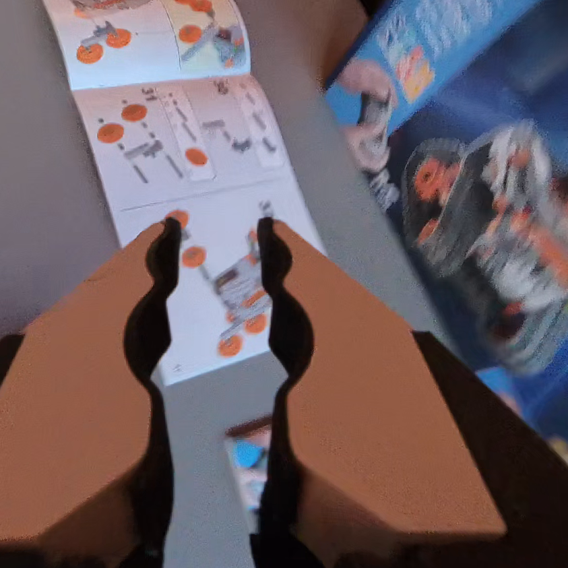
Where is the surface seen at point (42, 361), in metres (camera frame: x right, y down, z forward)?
(-0.040, 0.012, 0.085)

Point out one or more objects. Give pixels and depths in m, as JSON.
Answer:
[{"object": "manual", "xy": [141, 44], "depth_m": 0.329}]

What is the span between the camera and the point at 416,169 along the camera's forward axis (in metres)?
0.345

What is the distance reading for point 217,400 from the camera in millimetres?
298

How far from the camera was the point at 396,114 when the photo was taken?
34.4cm

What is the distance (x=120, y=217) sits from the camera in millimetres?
303

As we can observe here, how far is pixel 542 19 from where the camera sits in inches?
10.04

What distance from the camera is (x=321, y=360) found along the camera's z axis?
90mm

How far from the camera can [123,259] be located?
112 mm

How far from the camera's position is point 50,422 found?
0.247 ft

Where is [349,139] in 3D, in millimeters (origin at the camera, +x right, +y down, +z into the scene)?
(43, -103, 388)
